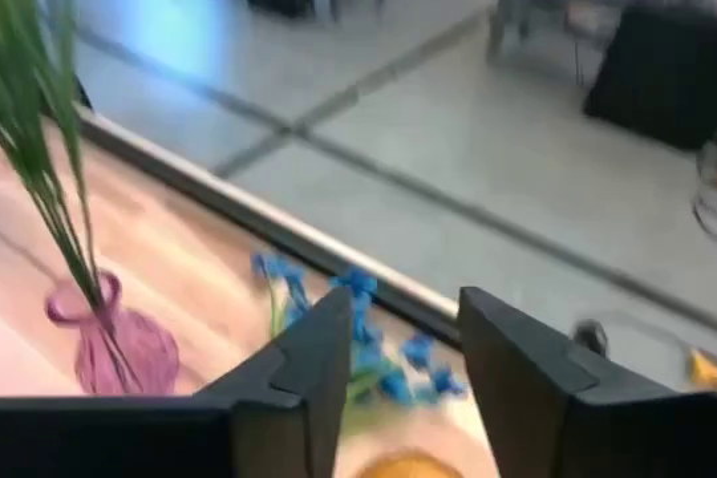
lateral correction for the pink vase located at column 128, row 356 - Left
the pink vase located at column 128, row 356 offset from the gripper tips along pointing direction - 4.9 in
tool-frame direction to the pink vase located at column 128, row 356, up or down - Down
